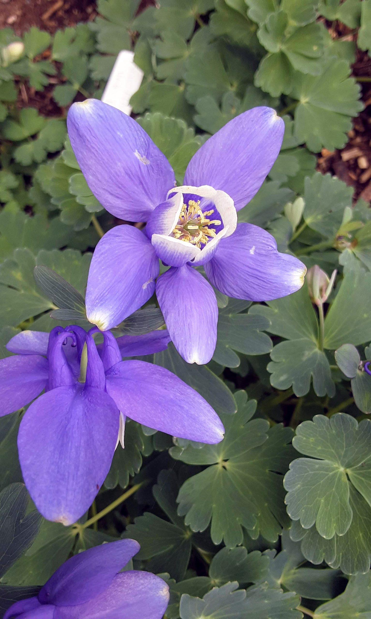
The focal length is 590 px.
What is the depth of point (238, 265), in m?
0.13
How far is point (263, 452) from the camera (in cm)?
17.5
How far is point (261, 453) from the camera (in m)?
0.17
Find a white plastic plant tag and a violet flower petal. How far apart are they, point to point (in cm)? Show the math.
White plastic plant tag: at (122, 82), depth ≈ 23.0 cm
Violet flower petal: at (67, 449), depth ≈ 10.7 cm
Gap across the image ≈ 11.3 cm
Depth gap = 23.0 - 10.7 = 12.3 cm
Total distance = sqrt(gap across the image^2 + depth gap^2) = sqrt(11.3^2 + 12.3^2) = 16.7 cm
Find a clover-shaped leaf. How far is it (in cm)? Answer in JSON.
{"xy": [237, 478], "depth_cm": 17.4}
